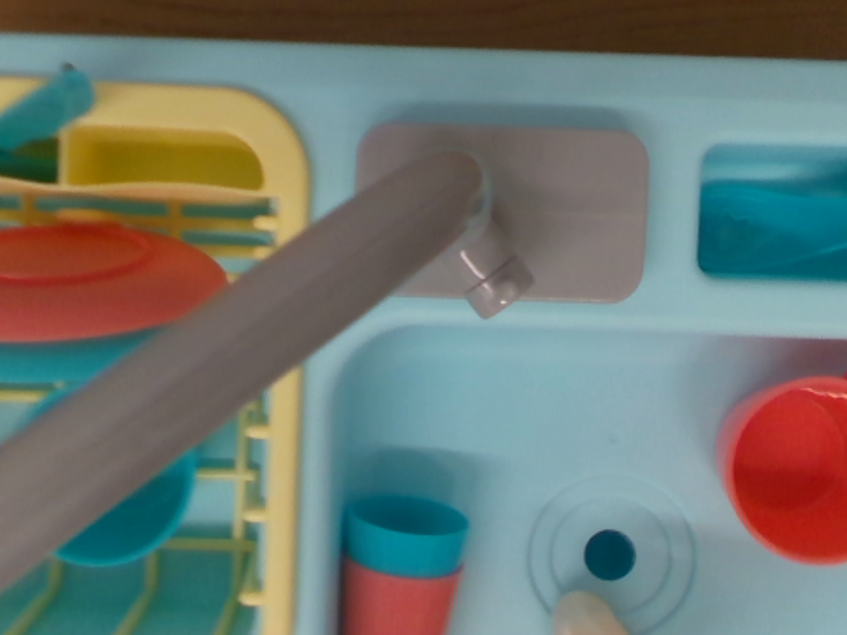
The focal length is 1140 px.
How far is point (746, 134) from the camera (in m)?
0.342
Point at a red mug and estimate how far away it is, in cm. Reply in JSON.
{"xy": [817, 455], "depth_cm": 40.1}
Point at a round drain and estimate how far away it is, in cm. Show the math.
Pixel: (612, 539)
Edge pixels: (536, 528), (694, 571)
Size in pixels = √((694 - 536)² + (571 - 528)²) = 164 px
Actual size ≈ 5.8 cm
Depth = focal length × actual size / size in pixels = 1140 × 5.8 / 164 = 40.3 cm
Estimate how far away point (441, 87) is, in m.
0.345
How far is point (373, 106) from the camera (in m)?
0.345
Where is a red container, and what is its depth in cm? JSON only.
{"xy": [392, 615], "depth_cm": 37.3}
